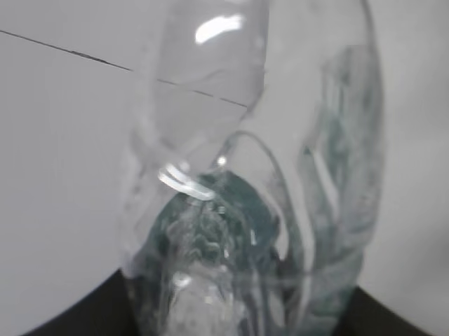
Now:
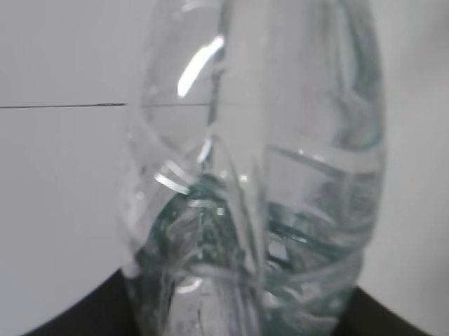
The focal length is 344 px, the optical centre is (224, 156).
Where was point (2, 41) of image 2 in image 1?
out of view
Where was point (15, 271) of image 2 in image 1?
out of view
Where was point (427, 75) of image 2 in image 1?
[401, 127]
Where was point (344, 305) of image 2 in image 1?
on the gripper
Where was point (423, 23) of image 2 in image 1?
[412, 80]
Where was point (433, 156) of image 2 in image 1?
[385, 201]
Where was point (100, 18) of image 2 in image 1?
out of view
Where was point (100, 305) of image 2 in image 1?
on the gripper
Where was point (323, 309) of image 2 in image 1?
on the gripper
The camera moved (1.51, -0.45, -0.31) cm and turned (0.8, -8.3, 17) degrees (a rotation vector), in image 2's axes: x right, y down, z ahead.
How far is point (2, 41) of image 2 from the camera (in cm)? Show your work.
In image 1: out of view, so can't triangulate
Depth ≈ 36.0 cm
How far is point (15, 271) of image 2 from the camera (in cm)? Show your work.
In image 1: out of view, so can't triangulate
Depth ≈ 33.3 cm
